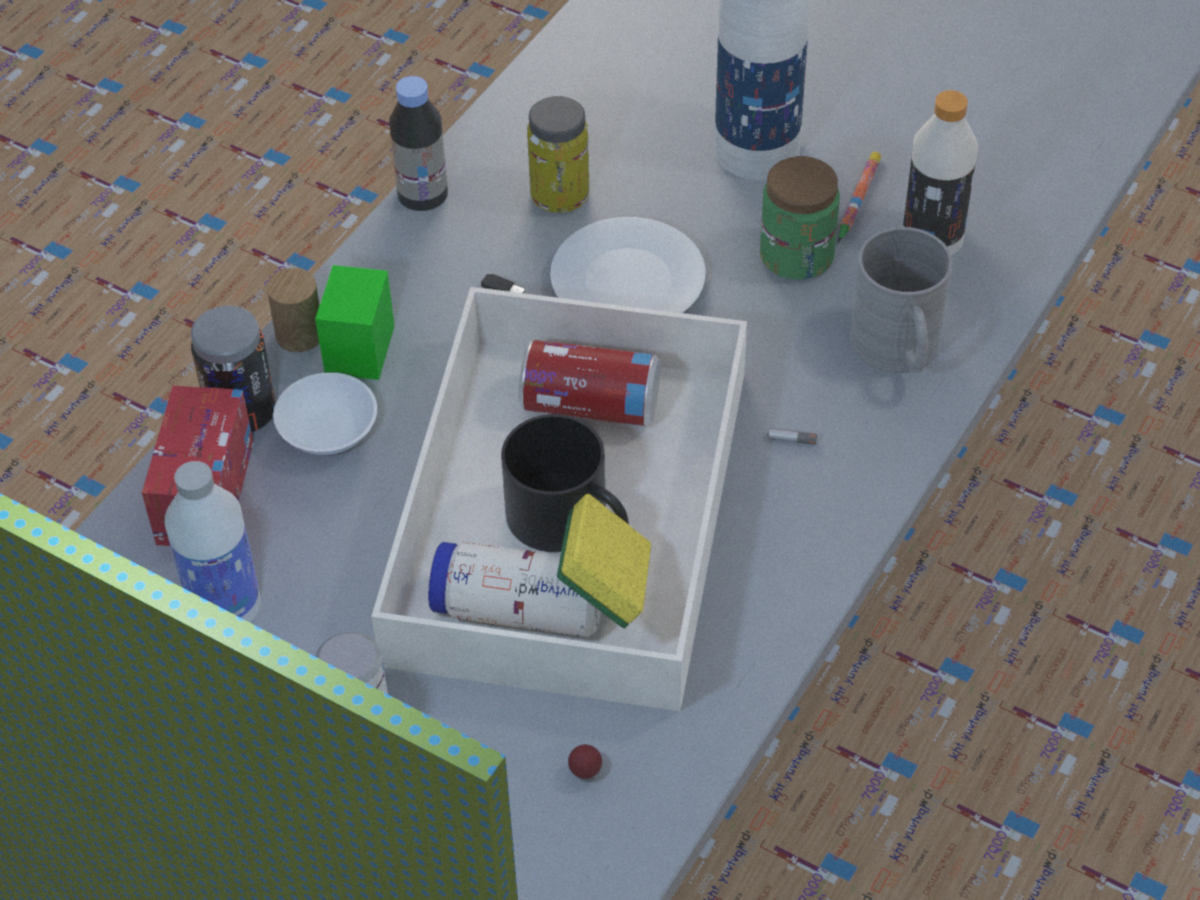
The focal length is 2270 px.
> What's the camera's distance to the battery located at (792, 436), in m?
2.08 m
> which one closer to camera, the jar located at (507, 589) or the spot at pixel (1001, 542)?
the jar located at (507, 589)
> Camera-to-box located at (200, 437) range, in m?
2.01 m
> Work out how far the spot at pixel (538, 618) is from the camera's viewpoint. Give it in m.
1.92 m
